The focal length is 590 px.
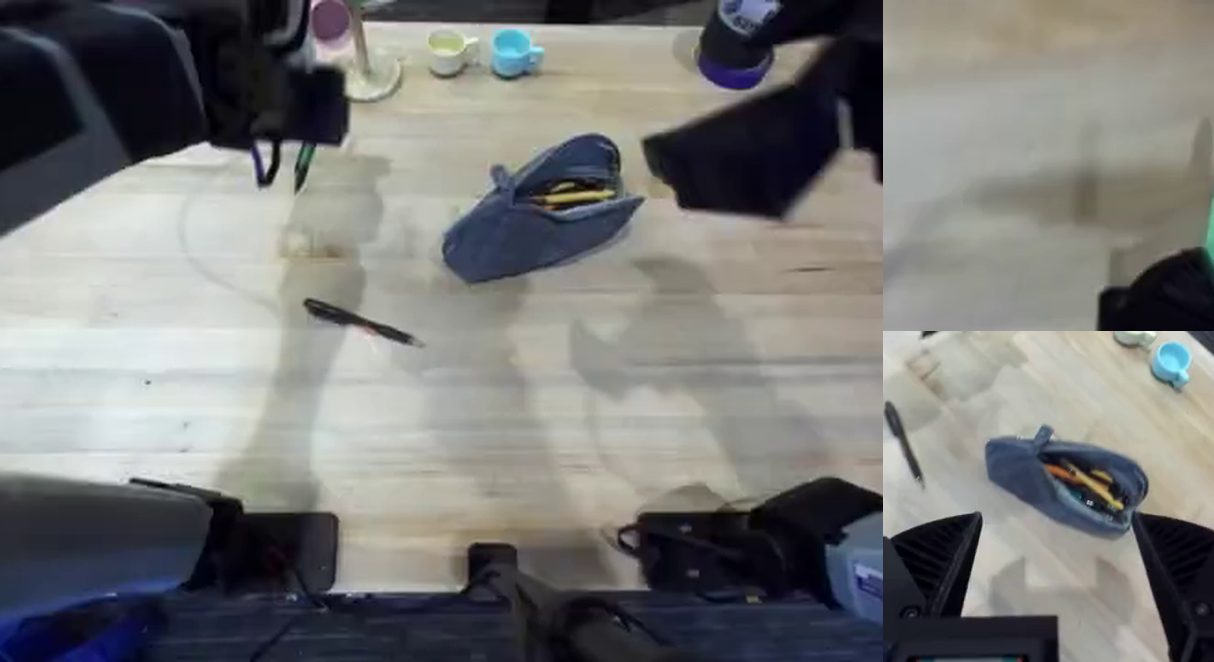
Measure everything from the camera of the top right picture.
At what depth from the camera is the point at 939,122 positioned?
12.56 inches

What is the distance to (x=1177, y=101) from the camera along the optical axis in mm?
307

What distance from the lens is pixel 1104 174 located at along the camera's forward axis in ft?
1.005

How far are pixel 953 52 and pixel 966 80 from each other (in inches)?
0.64

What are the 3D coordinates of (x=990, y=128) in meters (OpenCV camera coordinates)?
(-0.030, -0.019, 0.316)

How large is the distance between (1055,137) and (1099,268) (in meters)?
0.072

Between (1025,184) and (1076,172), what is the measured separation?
0.091 ft

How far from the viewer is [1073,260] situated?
302 millimetres

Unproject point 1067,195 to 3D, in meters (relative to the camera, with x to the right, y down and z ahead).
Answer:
(0.010, 0.016, 0.307)

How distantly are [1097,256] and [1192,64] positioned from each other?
0.111 m

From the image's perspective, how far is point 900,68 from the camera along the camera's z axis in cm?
32.5

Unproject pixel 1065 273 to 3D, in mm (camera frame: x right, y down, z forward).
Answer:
(9, 56, 301)

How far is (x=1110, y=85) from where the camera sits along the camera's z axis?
0.312m

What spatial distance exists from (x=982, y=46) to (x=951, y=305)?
13.7 centimetres

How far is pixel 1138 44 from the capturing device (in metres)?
0.313

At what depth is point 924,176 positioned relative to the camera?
31.6 centimetres

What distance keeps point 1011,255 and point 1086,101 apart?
8.9cm

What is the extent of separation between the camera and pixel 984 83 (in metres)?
0.319
